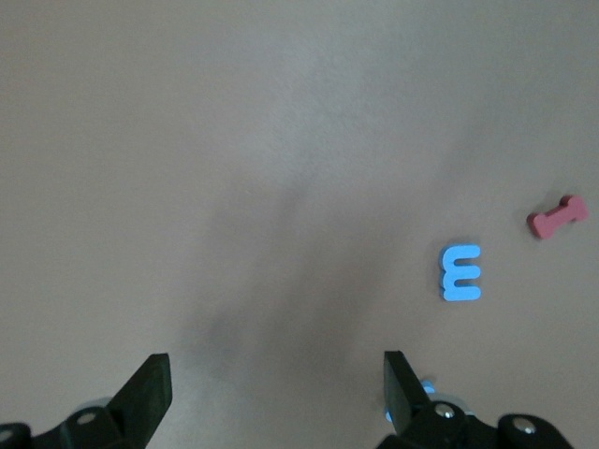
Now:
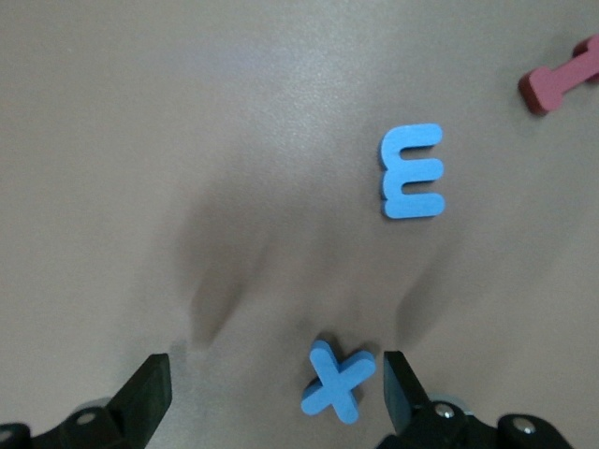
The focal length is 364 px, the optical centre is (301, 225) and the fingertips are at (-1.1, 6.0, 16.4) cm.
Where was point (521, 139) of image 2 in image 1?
[528, 252]
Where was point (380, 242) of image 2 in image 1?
[436, 313]
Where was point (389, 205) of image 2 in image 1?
[446, 293]
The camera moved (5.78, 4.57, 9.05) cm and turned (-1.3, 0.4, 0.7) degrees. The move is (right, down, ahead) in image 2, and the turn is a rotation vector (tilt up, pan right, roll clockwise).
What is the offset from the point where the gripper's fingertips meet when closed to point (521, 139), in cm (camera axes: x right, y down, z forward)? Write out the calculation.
Match in image 1: (528, 252)
Lens distortion: small
With the camera's turn undone = (528, 252) rotated by (1.3, -0.4, -0.7) degrees = (524, 241)
Shift in y = 241 - 139 = 102 px
Pixels from centre = 241 - 225 = 16 px
Depth = (focal length * move down - pixels from centre * move ahead) / shift = (364 * 4.57 - 16 * 9.05) / 102 = (1663.48 - 144.8) / 102 = 1518.68 / 102 = 14.9 cm
Right of the camera = (x - centre x) * depth / focal length = (521 - 301) * 14.9 / 364 = 9.0 cm
Down from the camera = (y - centre y) * depth / focal length = (139 - 225) * 14.9 / 364 = -3.5 cm
Offset = (right, down, depth) - fingertips = (9.0, -3.5, 14.9) - (-1.1, 6.0, 16.4) = (10.1, -9.5, -1.5) cm
Would the fingertips close on that exact spot? no
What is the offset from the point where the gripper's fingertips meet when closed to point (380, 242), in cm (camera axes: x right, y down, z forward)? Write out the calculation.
Match in image 1: (436, 313)
Lens distortion: small
With the camera's turn undone = (436, 313) rotated by (1.3, -0.4, -0.7) degrees = (433, 302)
Shift in y = 302 - 242 = 60 px
Pixels from centre = 302 - 225 = 77 px
Depth = (focal length * move down - pixels from centre * move ahead) / shift = (364 * 4.57 - 77 * 9.05) / 60 = (1663.48 - 696.85) / 60 = 966.63 / 60 = 16.1 cm
Right of the camera = (x - centre x) * depth / focal length = (380 - 301) * 16.1 / 364 = 3.5 cm
Down from the camera = (y - centre y) * depth / focal length = (242 - 225) * 16.1 / 364 = 0.8 cm
Offset = (right, down, depth) - fingertips = (3.5, 0.8, 16.1) - (-1.1, 6.0, 16.4) = (4.6, -5.2, -0.3) cm
Would the fingertips close on that exact spot? no
